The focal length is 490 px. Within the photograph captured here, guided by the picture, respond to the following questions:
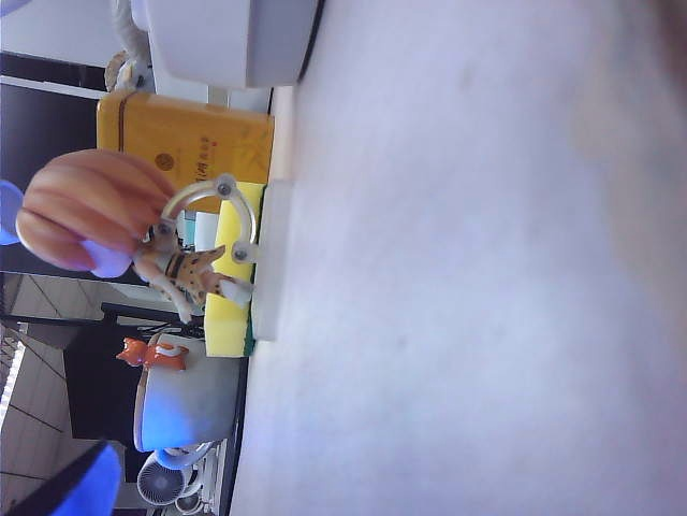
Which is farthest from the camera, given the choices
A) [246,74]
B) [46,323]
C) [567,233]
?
[46,323]

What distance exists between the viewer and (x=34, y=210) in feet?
0.564

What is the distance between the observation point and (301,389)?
108 millimetres

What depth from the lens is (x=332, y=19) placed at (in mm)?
123

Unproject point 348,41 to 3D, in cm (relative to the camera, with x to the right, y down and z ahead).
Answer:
(0.0, -4.3, 9.8)

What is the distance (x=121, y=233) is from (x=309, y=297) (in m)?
0.097

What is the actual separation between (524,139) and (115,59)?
63.0cm

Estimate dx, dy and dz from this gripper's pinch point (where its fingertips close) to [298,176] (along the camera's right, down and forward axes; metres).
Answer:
(-0.008, -0.063, 0.065)

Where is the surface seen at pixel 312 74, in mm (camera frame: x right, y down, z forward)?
(-12, -57, 155)

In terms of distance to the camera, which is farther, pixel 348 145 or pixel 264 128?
pixel 264 128

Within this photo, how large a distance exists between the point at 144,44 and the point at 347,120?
18.70 inches

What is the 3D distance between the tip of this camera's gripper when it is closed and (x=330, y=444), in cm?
2.5

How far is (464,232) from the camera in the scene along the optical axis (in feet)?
0.120

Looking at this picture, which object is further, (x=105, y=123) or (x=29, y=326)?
(x=29, y=326)

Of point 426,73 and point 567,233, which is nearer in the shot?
point 567,233

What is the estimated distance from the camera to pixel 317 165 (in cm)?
12.2

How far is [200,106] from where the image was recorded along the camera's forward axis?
1.330ft

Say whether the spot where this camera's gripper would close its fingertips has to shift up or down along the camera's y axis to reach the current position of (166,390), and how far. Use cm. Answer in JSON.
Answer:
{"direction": "down", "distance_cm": 7.4}

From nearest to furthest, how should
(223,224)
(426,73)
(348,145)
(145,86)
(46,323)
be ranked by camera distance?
(426,73), (348,145), (223,224), (145,86), (46,323)

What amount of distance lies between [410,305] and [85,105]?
63.9 centimetres

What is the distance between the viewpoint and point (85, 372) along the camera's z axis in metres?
1.684

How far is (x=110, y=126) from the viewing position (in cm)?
37.6

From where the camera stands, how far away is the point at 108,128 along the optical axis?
376 mm

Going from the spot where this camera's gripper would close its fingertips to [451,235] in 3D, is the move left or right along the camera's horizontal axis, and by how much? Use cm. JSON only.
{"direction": "right", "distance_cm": 1.7}

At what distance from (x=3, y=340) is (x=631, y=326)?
17.622 feet

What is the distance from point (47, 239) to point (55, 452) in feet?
21.274

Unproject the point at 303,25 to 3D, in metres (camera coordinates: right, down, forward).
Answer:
(-0.014, -0.070, 0.149)
